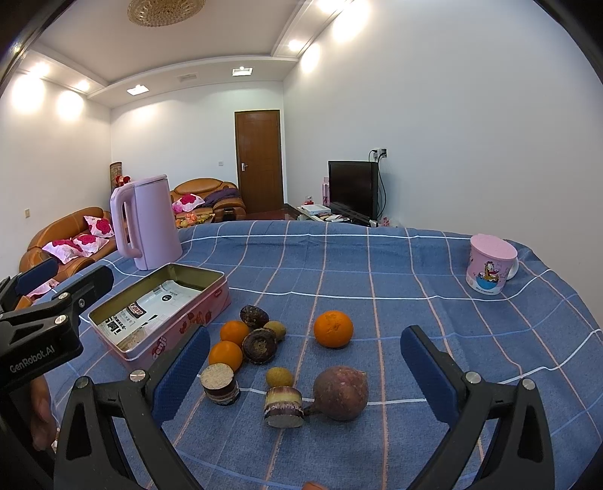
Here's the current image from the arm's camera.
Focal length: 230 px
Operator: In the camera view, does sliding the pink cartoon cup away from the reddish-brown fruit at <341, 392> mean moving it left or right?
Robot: Right
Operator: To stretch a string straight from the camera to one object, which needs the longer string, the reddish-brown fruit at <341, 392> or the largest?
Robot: The largest
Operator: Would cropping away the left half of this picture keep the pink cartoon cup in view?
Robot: Yes
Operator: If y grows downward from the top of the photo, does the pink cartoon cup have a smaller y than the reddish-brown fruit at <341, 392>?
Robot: Yes
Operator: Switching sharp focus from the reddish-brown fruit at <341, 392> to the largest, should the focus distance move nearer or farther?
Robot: Farther
